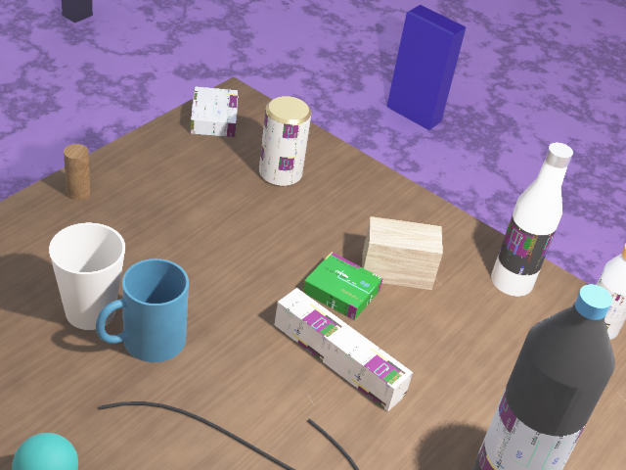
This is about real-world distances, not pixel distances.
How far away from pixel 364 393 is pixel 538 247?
12.16 inches

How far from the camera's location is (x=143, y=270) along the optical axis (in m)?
1.14

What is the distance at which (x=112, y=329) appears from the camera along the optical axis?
1182 mm

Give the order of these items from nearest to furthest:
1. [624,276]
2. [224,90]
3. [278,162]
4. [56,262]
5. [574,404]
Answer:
[574,404] < [56,262] < [624,276] < [278,162] < [224,90]

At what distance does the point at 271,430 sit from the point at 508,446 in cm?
27.5

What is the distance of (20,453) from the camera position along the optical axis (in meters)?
0.97

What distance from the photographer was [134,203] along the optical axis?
4.459ft

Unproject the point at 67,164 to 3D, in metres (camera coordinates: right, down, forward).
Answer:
(-0.337, -0.096, 1.309)

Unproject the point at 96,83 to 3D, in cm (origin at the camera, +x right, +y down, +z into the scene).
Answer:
(-61.0, -42.6, 268.3)

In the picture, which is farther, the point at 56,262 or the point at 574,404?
the point at 56,262

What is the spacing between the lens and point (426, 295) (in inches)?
50.98

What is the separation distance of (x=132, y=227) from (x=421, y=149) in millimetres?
1450

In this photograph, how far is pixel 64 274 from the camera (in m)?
1.10

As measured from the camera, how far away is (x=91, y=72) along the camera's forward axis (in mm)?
2718

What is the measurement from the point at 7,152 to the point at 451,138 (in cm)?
120.3

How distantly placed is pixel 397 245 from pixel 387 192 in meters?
0.20

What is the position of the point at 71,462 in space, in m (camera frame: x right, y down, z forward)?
(-0.248, 0.234, 0.981)

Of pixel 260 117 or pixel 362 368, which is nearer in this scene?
pixel 362 368

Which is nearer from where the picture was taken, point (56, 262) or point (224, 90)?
point (56, 262)

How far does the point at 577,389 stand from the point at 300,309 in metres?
0.39

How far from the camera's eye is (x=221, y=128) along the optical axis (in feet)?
4.88

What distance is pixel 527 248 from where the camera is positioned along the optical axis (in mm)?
1255

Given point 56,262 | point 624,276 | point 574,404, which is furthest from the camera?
point 624,276
